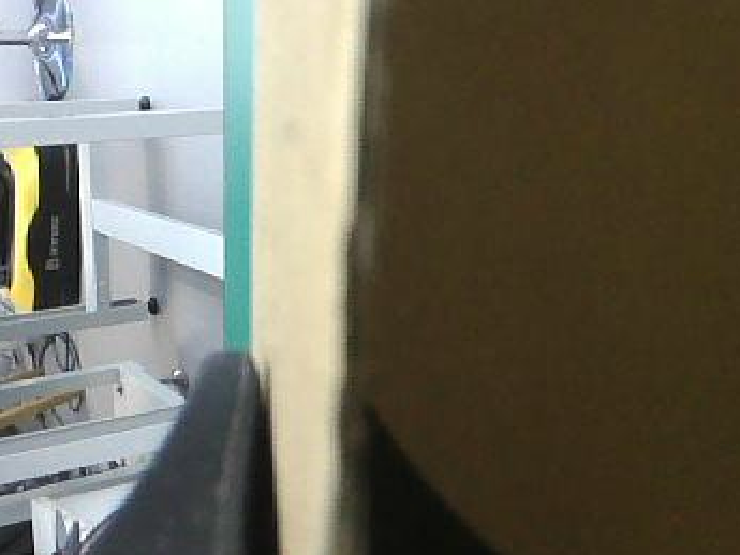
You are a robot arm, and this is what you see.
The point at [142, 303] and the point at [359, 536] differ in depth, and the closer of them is the point at [359, 536].
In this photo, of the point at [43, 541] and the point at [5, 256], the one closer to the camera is the point at [43, 541].
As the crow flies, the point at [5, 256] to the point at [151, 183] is 0.83 m.
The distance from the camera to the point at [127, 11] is 2.63 m.
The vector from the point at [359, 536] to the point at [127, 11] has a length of 2.72 m.
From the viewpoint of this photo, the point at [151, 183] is 2.63 m away.
